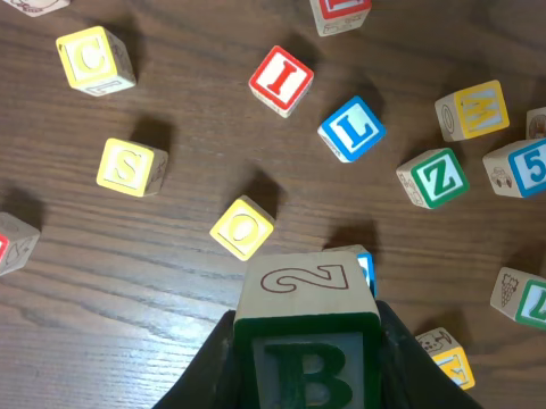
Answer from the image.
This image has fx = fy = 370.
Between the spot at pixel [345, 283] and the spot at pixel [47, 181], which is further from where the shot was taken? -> spot at pixel [47, 181]
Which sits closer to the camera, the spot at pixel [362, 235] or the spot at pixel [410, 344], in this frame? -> spot at pixel [410, 344]
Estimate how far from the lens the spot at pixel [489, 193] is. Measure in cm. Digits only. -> 25.3
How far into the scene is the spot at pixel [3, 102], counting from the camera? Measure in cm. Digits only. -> 25.9
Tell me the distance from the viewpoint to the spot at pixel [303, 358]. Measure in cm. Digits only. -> 7.5
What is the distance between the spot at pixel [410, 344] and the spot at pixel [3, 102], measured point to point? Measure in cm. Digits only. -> 29.7
